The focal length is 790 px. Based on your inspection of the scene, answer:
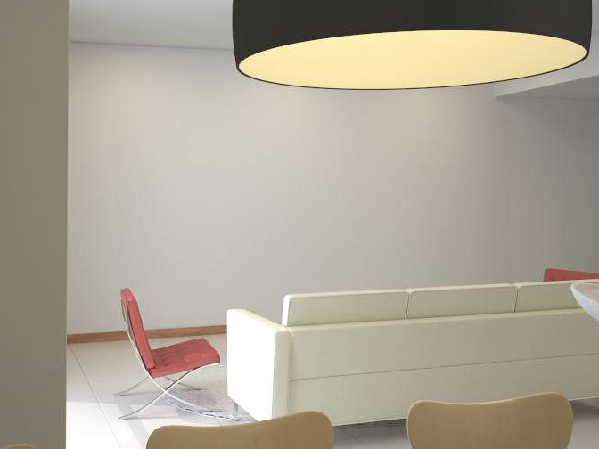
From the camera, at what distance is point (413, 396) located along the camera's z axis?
4.96m

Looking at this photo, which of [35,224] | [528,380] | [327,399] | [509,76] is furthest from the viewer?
[528,380]

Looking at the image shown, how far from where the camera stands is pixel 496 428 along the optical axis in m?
2.42

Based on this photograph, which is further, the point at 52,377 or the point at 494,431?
the point at 52,377

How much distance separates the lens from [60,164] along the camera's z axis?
2.62 m

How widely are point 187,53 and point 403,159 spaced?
293 centimetres

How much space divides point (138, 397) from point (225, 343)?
2.29 m

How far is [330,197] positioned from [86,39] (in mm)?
3309

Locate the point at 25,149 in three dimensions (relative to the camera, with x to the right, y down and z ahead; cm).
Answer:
(-91, -25, 257)

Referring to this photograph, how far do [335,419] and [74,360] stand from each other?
3504 mm

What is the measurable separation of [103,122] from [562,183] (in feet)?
19.6

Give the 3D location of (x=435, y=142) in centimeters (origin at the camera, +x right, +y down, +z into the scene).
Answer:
(168, -101, 981)

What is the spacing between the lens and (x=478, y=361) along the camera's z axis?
5.08 m

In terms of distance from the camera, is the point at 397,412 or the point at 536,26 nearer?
the point at 536,26

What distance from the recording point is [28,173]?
2.58 metres

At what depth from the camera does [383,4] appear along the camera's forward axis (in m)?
1.06

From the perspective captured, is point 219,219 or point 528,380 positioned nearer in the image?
point 528,380

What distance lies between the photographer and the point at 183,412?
563 centimetres

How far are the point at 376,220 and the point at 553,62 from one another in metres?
8.12

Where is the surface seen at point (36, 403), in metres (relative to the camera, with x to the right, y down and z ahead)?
(-0.86, 0.58, 2.61)

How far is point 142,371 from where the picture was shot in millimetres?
6941

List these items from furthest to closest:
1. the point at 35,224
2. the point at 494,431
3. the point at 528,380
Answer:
the point at 528,380 > the point at 35,224 > the point at 494,431

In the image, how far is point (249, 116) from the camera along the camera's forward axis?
893cm
